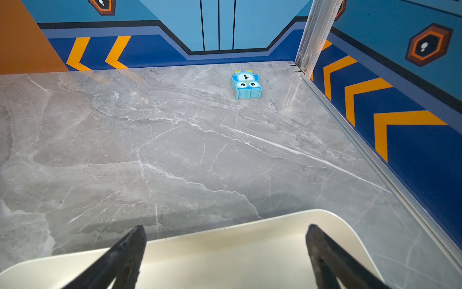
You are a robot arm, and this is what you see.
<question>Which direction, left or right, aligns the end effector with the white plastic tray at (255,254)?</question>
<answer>right</answer>
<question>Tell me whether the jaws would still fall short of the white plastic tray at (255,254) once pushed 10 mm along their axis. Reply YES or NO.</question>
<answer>YES</answer>
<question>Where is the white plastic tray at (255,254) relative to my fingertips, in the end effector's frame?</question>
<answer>right by 27 mm, then down by 69 mm, then forward by 30 mm</answer>
